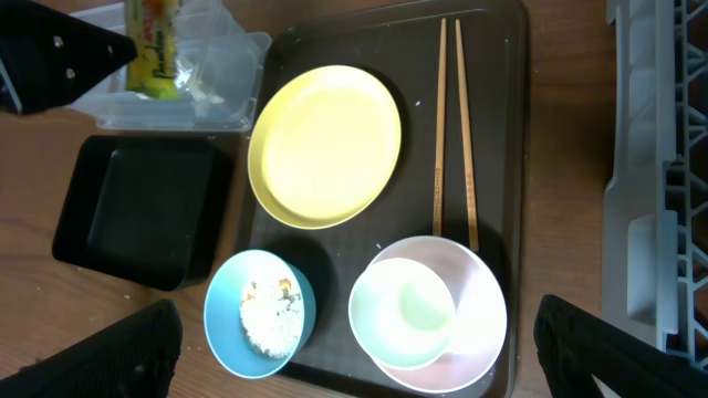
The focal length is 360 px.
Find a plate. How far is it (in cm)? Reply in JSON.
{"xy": [325, 139], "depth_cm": 40.7}
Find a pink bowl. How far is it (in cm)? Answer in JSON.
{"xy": [468, 358], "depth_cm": 28.6}
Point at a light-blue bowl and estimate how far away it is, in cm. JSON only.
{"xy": [249, 365], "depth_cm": 35.7}
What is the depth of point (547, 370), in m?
0.091
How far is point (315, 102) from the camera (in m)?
0.422
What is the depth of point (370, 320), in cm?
30.9
